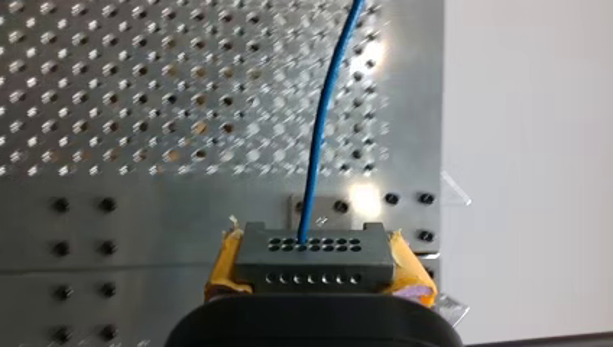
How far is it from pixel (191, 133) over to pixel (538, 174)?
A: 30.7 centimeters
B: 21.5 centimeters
A
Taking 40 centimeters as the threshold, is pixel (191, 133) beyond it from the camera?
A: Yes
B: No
B
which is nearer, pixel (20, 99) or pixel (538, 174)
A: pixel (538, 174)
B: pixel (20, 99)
B
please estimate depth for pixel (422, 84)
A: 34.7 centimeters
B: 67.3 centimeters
A
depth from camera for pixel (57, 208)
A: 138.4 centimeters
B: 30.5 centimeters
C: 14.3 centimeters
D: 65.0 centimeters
B
